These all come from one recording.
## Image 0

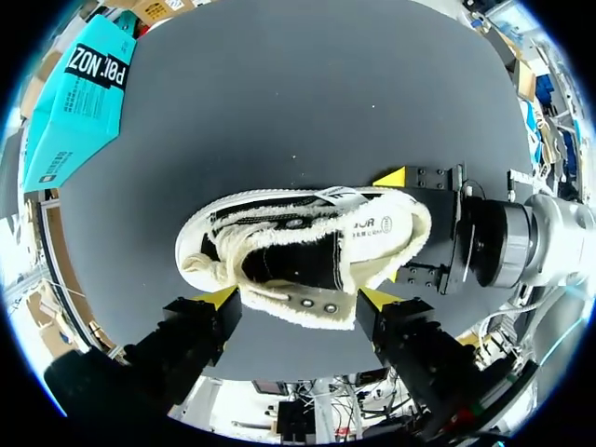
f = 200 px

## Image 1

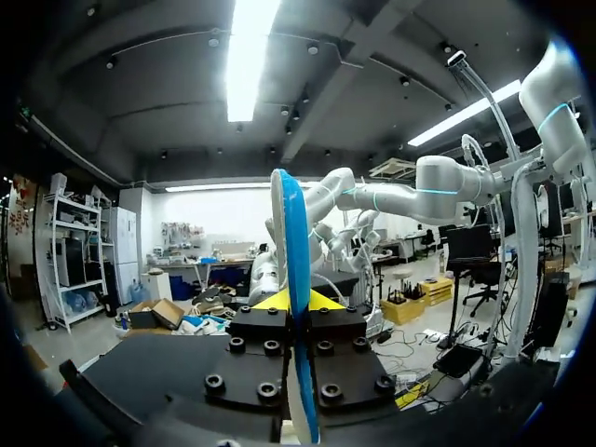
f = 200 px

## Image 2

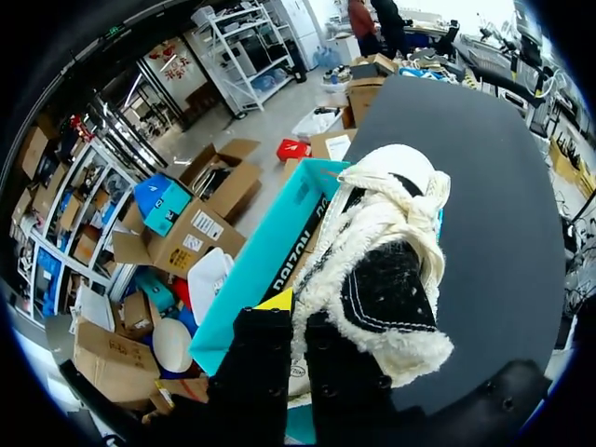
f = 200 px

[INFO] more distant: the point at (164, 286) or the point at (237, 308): The point at (164, 286)
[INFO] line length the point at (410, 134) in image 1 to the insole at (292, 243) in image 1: 525.7 cm
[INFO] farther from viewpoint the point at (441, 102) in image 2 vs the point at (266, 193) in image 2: The point at (266, 193) in image 2
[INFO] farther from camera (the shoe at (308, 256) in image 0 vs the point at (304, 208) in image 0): The point at (304, 208) in image 0
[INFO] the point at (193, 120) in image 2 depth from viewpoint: 265.4 cm
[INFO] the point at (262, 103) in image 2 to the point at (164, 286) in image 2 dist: 301.4 cm
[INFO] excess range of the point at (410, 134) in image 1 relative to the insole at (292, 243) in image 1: 395.6 cm
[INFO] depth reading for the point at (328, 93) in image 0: 18.6 cm
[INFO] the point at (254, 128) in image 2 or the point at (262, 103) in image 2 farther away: The point at (262, 103) in image 2
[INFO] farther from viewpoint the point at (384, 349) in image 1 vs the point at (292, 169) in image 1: The point at (292, 169) in image 1
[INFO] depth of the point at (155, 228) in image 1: 395.2 cm
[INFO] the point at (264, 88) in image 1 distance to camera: 252.5 cm
